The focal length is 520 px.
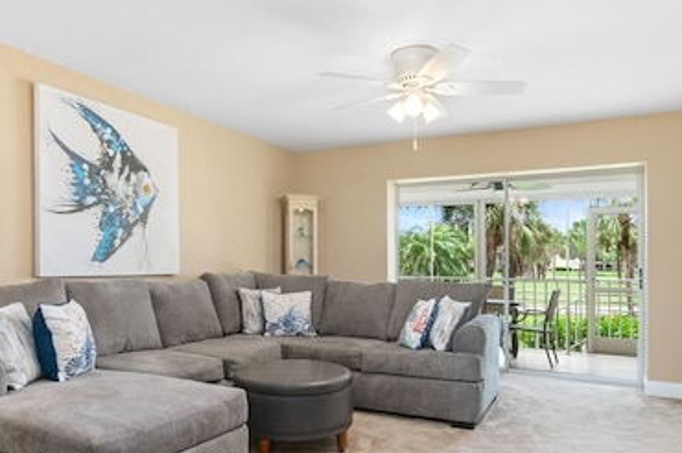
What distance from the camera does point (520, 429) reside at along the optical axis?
346 cm

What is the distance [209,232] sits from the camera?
4983mm

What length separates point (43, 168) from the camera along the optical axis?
3449 millimetres

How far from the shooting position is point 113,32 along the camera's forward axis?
3095 millimetres

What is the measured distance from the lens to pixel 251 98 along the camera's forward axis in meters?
4.29

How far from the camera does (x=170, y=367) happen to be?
3.14 meters

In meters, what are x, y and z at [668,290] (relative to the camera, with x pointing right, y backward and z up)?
(2.87, -4.52, -0.57)

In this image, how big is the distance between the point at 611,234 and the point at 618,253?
0.22 m

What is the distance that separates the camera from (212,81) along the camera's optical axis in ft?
12.8

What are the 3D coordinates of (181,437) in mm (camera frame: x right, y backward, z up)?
(-674, -2121, -896)

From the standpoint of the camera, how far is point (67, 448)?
184 centimetres

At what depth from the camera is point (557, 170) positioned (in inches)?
199

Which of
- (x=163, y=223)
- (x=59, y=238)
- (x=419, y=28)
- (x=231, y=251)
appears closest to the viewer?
(x=419, y=28)

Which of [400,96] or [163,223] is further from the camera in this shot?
[163,223]

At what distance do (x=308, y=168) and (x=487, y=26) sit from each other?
357 cm

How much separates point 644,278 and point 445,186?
2161 mm

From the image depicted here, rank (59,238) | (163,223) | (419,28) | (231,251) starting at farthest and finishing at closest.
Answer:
(231,251), (163,223), (59,238), (419,28)

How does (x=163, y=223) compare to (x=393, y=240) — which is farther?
(x=393, y=240)

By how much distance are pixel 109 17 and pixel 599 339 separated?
606 centimetres

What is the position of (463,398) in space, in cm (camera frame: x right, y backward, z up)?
(85, -349, -120)

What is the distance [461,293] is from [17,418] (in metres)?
3.17

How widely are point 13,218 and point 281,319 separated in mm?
2134

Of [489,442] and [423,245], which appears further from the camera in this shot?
[423,245]
